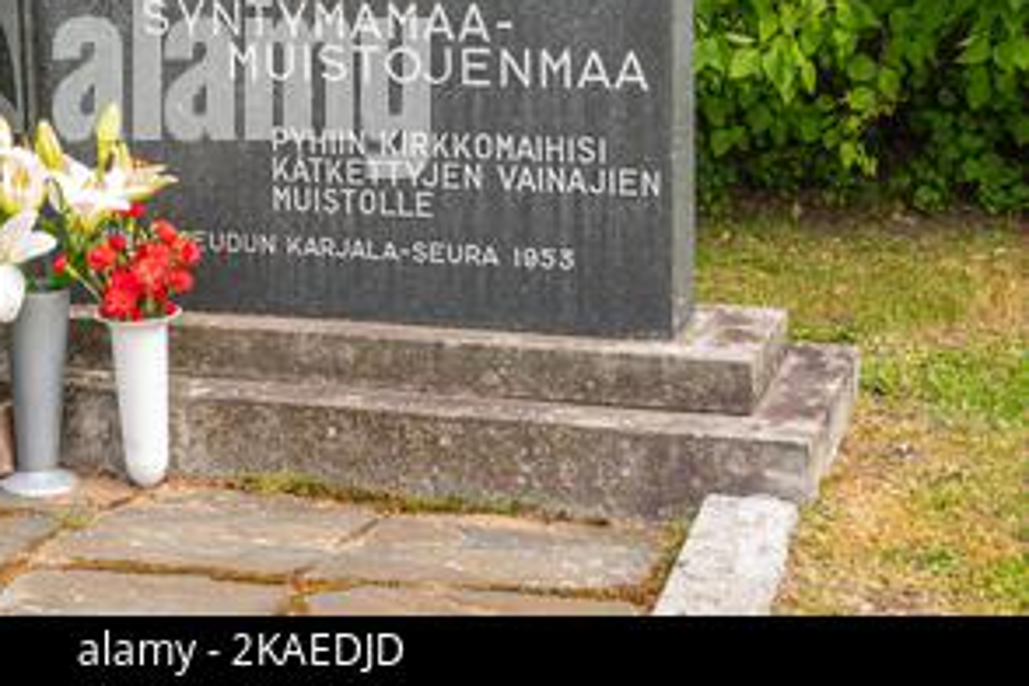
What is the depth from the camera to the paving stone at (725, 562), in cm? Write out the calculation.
Edge pixels: (652, 613), (797, 507)
Actual size across the view ≈ 37.1 cm
Size in the image = √((797 − 652)² + (613 − 507)²) = 180 px
Focal length ≈ 2410 px
Distance from the camera = focal length × actual size / size in the image = 2410 × 37.1 / 180 = 496.7 cm
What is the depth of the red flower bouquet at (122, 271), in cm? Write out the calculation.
Edge pixels: (96, 309), (199, 241)
Actual size across the view ≈ 28.9 cm
Size in the image = √((199 − 96)² + (309 − 241)²) = 123 px
Distance from the camera = focal length × actual size / size in the image = 2410 × 28.9 / 123 = 566.3 cm
